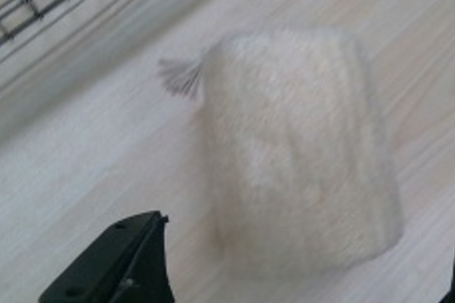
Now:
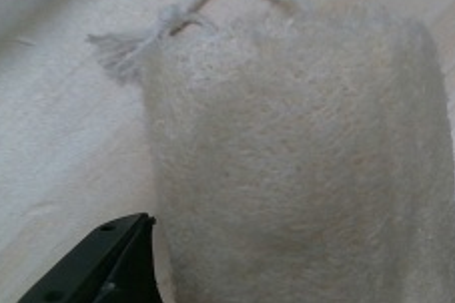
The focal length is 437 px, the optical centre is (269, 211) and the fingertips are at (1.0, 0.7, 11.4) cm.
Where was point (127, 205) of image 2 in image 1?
[169, 172]
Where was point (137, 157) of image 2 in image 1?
[179, 140]
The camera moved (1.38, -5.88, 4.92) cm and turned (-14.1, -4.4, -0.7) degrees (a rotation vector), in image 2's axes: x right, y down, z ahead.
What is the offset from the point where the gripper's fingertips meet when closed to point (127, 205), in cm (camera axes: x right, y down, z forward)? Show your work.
Match in image 1: (169, 172)
Lens distortion: small
Without the rotation = (169, 172) rotated by (14.1, 4.4, 0.7) degrees = (201, 59)
Disparity in y = 59 − 205 = -146 px
Pixels from centre = 59 − 211 = -152 px
Depth = (focal length × move down − pixels from centre × move ahead) / disparity = (437 × (-5.88) − (-152) × 4.92) / (-146) = (-2569.56 − (-747.84)) / (-146) = -1821.72 / (-146) = 12.5 cm
Right of the camera = (x − centre x) × depth / focal length = (127 − 269) × 12.5 / 437 = -4.1 cm
Down from the camera = (y − centre y) × depth / focal length = (205 − 211) × 12.5 / 437 = -0.2 cm
Offset = (right, down, depth) − fingertips = (-4.1, -0.2, 12.5) − (1.0, 0.7, 11.4) = (-5.1, -0.9, 1.1) cm
Between the fingers? no
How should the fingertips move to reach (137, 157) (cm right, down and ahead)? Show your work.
Match in image 1: (179, 140)
Lens distortion: small
Without the rotation = (179, 140) rotated by (14.1, 4.4, 0.7) degrees = (210, 23)
Disparity in y = 23 − 157 = -134 px
Pixels from centre = 23 − 211 = -188 px
Depth = (focal length × move down − pixels from centre × move ahead) / disparity = (437 × (-5.88) − (-188) × 4.92) / (-134) = (-2569.56 − (-924.96)) / (-134) = -1644.6 / (-134) = 12.3 cm
Right of the camera = (x − centre x) × depth / focal length = (137 − 269) × 12.3 / 437 = -3.7 cm
Down from the camera = (y − centre y) × depth / focal length = (157 − 211) × 12.3 / 437 = -1.5 cm
Offset = (right, down, depth) − fingertips = (-3.7, -1.5, 12.3) − (1.0, 0.7, 11.4) = (-4.7, -2.2, 0.9) cm
Between the fingers? no
